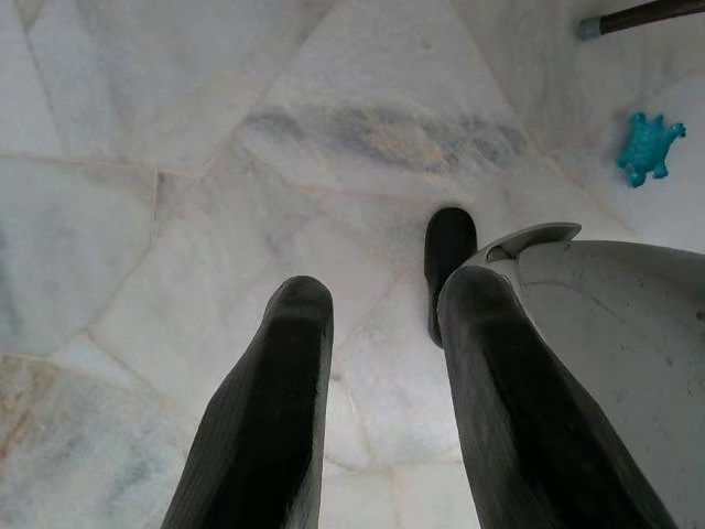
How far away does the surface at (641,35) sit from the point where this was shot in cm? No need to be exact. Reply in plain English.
59 centimetres, roughly.
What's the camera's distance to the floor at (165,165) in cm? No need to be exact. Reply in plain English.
Around 65 centimetres.
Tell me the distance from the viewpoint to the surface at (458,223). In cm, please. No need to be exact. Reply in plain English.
Roughly 61 centimetres.
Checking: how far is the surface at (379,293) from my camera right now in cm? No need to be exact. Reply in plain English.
Approximately 64 centimetres.
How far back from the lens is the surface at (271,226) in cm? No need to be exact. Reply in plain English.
Approximately 64 centimetres.
